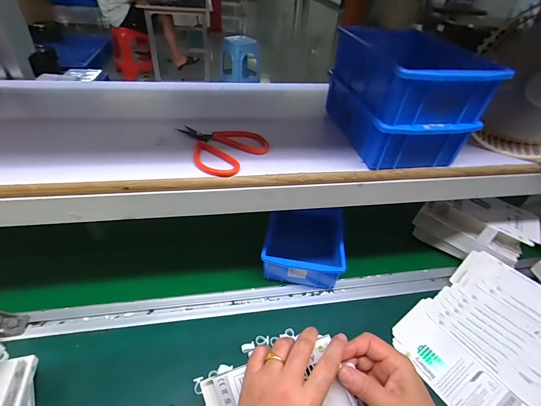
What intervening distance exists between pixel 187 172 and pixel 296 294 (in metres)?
0.272

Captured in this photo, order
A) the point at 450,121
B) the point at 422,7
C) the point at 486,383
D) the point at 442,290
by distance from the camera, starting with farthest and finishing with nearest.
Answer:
1. the point at 422,7
2. the point at 442,290
3. the point at 486,383
4. the point at 450,121

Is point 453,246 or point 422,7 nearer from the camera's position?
point 453,246

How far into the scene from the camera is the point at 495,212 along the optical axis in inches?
21.45

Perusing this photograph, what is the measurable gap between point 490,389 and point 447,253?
0.244 m

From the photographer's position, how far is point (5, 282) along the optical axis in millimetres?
605

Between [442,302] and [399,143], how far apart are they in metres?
0.289

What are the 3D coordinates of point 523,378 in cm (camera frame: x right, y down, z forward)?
(33.5, 23.2, 40.3)

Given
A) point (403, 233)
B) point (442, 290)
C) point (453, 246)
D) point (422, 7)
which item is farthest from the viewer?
point (422, 7)

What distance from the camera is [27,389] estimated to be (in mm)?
332

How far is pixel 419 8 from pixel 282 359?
3.457ft

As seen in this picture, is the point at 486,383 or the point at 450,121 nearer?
the point at 450,121

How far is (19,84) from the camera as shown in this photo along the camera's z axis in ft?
1.659

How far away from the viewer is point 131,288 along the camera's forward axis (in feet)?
2.329

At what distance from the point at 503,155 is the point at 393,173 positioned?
0.192 m

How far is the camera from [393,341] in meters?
0.447

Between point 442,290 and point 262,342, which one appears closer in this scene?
point 262,342

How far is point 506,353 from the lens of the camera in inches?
16.83

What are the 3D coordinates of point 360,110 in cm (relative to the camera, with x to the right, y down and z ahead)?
(11.5, -11.8, 38.8)

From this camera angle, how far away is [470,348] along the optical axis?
432 millimetres

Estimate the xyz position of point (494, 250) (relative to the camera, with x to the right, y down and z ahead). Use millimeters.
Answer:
(392, 83, 531)

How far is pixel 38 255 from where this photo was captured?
2.124 feet

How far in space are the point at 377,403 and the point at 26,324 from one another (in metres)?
0.468
